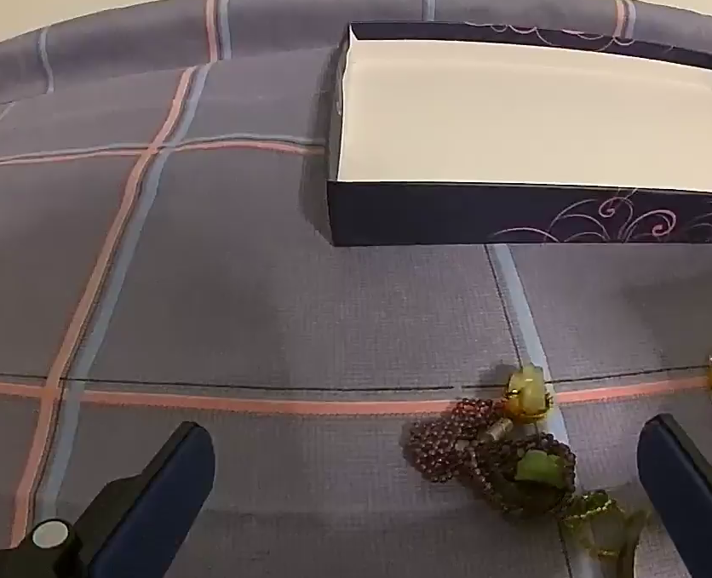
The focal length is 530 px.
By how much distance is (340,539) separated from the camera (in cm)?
13.3

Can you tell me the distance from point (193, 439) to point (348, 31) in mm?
292

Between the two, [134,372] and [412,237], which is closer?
[134,372]

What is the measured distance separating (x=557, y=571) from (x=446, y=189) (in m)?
0.137

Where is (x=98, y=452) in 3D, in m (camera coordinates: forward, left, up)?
(0.151, 0.086, -0.053)

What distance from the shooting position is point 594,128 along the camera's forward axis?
27.2cm

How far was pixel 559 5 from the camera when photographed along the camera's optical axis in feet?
1.172

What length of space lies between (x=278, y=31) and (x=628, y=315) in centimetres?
33.3

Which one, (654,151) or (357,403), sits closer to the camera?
(357,403)

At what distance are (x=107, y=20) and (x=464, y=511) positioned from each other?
1.454 ft

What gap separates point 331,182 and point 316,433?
91mm

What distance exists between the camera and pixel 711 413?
0.148m

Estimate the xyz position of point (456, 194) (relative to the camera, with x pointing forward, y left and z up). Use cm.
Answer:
(19.3, -3.8, 3.6)

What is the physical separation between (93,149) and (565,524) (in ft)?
0.986

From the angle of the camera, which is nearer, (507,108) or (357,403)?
(357,403)

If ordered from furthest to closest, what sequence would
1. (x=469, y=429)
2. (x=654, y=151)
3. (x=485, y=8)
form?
(x=485, y=8)
(x=654, y=151)
(x=469, y=429)

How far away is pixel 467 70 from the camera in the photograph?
1.049ft

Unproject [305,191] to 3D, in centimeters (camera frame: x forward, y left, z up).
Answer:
(24.0, 2.4, 4.5)

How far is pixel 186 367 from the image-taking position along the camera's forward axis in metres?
0.174

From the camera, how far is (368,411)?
0.161 metres

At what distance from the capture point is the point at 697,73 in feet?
1.030

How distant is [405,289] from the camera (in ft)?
0.645

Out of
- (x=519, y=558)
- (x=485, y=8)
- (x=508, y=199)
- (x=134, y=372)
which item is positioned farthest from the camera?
(x=485, y=8)
